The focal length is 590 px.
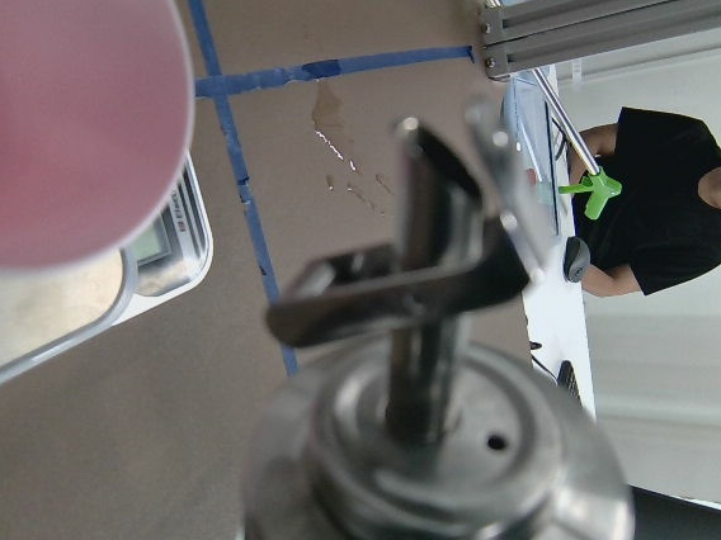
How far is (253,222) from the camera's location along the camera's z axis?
1.026ft

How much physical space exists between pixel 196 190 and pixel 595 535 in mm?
197

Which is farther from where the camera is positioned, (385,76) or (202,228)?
(385,76)

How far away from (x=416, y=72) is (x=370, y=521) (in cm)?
41.2

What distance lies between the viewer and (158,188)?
0.118 metres

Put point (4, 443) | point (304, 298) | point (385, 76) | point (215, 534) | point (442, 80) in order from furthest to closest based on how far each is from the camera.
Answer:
point (442, 80), point (385, 76), point (215, 534), point (4, 443), point (304, 298)

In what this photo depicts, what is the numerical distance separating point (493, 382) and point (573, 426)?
0.077ft

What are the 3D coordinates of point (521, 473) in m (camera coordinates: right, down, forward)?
(0.038, 0.048, 0.140)

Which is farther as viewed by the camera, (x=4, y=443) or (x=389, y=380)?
(x=4, y=443)

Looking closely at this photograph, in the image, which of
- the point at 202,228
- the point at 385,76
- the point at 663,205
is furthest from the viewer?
the point at 663,205

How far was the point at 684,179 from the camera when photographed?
1642 mm

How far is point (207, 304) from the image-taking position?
284mm

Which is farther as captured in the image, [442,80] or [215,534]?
[442,80]

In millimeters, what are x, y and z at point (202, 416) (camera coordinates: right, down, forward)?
(-76, 70, 280)

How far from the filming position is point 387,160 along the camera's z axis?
0.435m

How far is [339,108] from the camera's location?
0.385 meters

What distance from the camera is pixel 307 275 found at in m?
0.139

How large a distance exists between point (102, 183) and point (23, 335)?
0.261ft

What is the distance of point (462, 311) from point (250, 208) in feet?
0.681

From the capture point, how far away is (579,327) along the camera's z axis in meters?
1.324

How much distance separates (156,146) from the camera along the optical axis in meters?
0.123

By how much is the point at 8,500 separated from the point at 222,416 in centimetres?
10.4

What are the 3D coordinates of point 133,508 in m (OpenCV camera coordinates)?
(-0.096, 0.102, 0.246)
